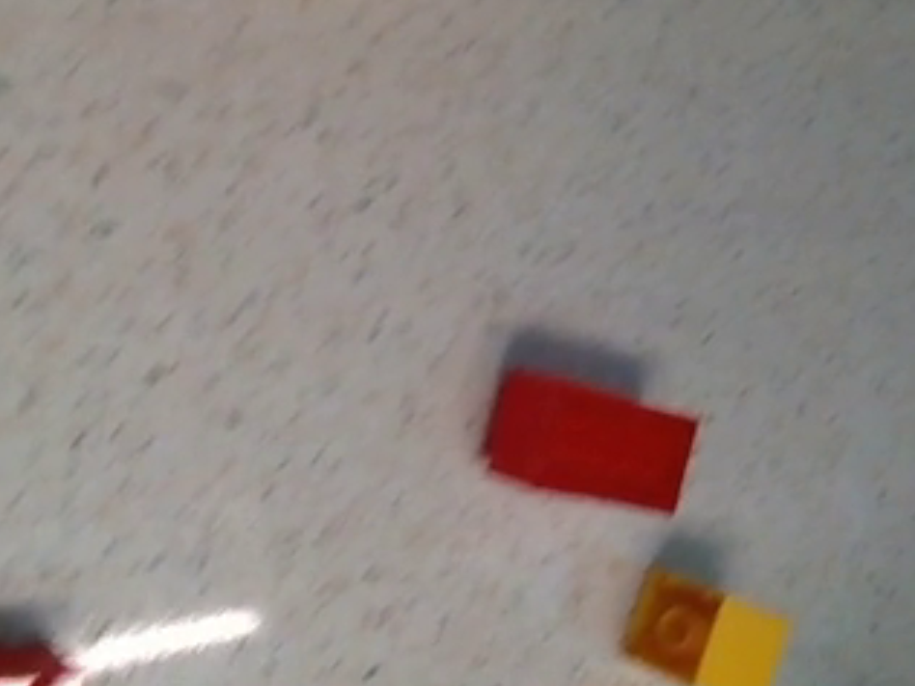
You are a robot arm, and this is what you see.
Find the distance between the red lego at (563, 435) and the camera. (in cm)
Maybe 31.2 centimetres.

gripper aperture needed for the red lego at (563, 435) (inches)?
Approximately 1.2 inches.

